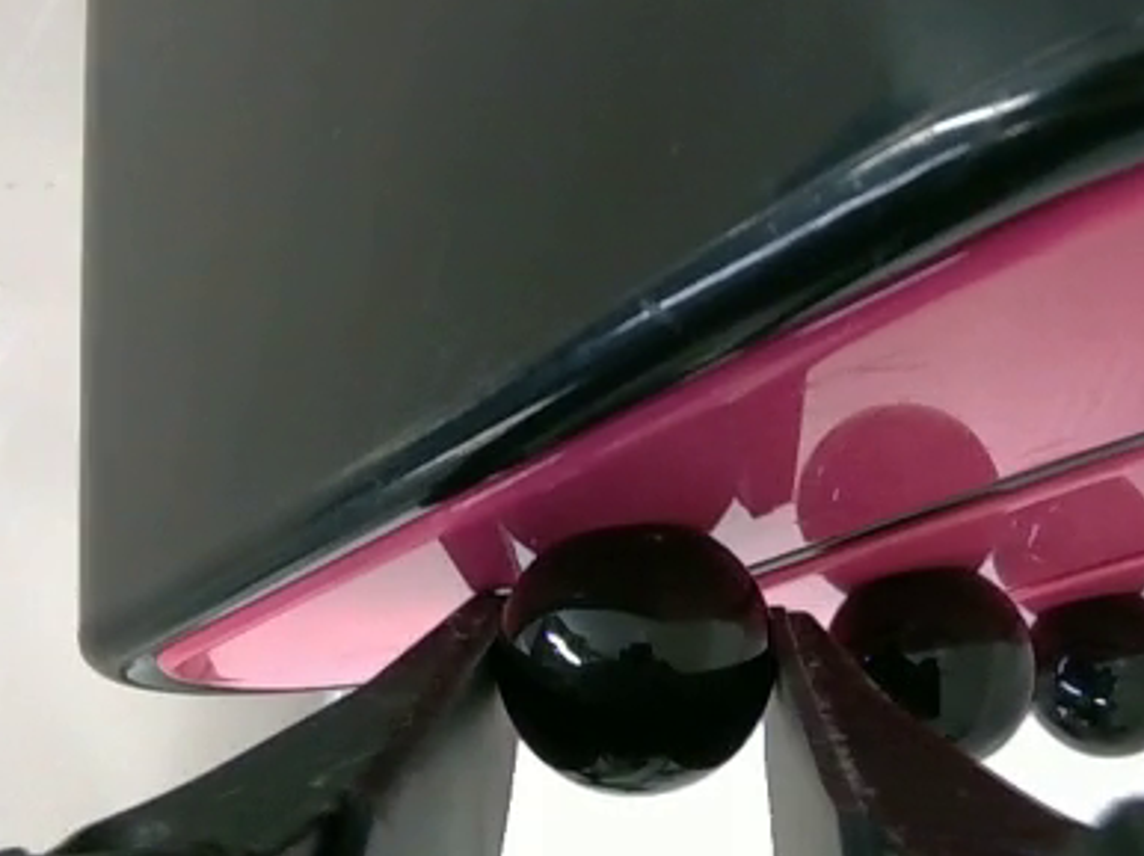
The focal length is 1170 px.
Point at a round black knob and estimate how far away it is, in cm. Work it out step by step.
Position in the image: (635, 673)
Edge pixels: (634, 528), (634, 792)
Size in the image = 792 - 528 = 264 px
True size ≈ 3.0 cm
Depth = focal length · true size / size in the image = 1170 · 3.0 / 264 = 13.3 cm
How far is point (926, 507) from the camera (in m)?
0.14
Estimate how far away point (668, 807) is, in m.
0.33
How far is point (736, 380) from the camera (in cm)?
10.2
